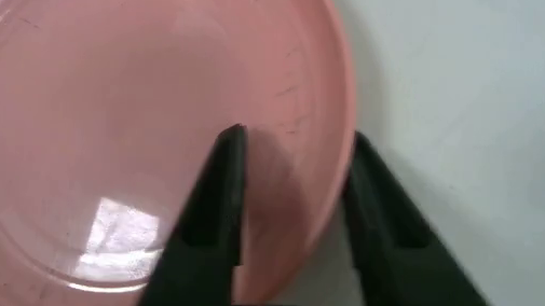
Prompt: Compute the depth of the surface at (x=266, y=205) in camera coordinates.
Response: Close to 12.6 centimetres.

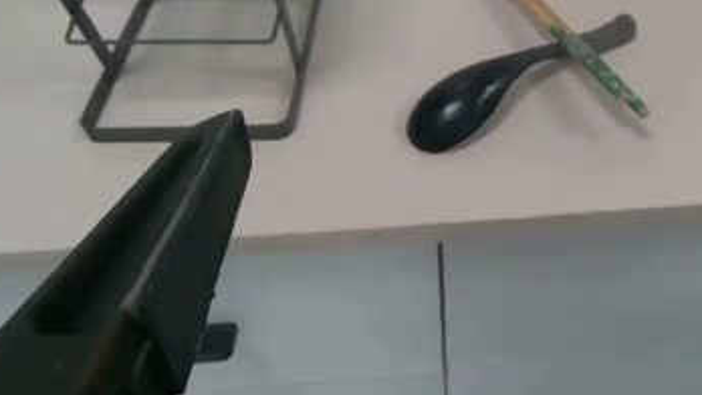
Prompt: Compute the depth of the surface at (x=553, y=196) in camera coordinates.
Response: Close to 32.5 centimetres.

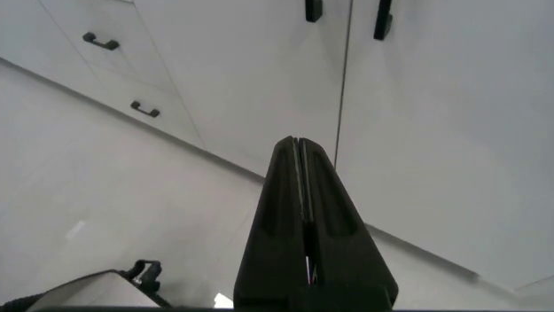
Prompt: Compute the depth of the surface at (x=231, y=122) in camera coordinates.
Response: Close to 65.5 centimetres.

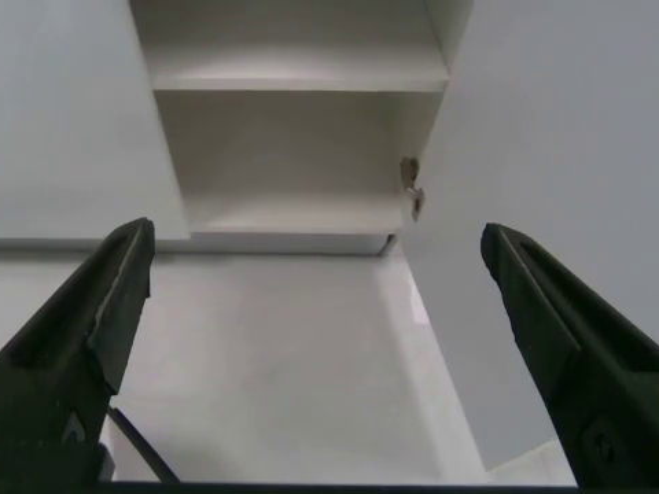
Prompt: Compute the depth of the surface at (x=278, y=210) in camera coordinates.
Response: Close to 77.6 centimetres.

